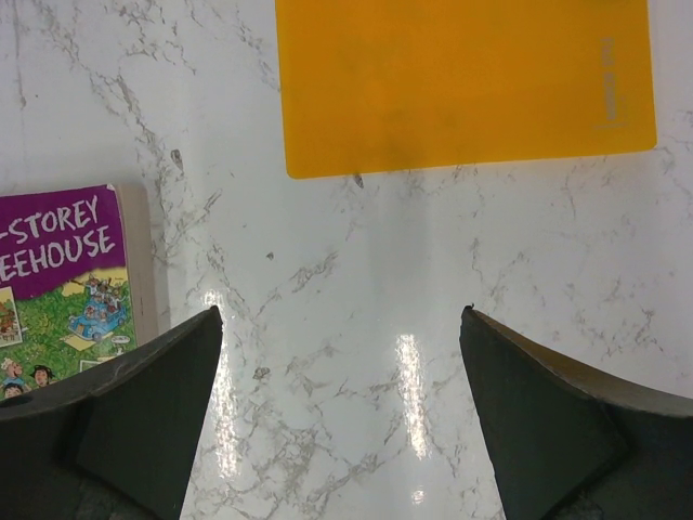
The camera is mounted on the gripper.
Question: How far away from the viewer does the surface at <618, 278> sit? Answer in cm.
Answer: ~28.2 cm.

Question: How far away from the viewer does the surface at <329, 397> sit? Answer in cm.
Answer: ~29.2 cm.

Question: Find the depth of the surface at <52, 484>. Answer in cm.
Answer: ~6.5 cm.

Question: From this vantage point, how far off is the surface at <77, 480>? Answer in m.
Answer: ~0.070 m.

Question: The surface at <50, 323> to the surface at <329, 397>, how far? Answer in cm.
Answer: ~19.2 cm.

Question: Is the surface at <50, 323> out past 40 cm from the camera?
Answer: No.

